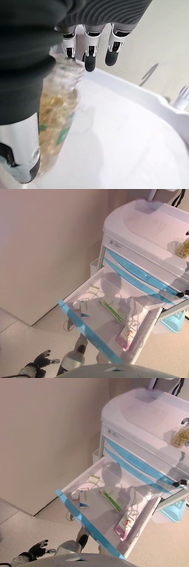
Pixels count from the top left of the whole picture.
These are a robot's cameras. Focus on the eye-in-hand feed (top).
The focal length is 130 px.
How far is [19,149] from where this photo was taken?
0.061m

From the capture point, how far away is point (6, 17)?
0.123 ft

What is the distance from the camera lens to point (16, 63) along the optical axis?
1.78 inches

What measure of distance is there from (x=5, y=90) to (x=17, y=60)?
0.012 meters

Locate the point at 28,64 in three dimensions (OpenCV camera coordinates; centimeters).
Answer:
(-2.5, -1.1, 4.8)

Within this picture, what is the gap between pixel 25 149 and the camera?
63 millimetres

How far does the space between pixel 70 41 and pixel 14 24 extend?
0.265 ft

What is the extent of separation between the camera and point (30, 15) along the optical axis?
0.041 m

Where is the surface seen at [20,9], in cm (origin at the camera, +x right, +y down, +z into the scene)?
(-2.3, -2.6, 3.9)

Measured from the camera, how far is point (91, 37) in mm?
118

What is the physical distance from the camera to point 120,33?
0.112 m

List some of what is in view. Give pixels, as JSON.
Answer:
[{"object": "bottle", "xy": [57, 110]}]

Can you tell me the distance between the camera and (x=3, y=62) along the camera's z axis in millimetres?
43

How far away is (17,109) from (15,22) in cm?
3.3
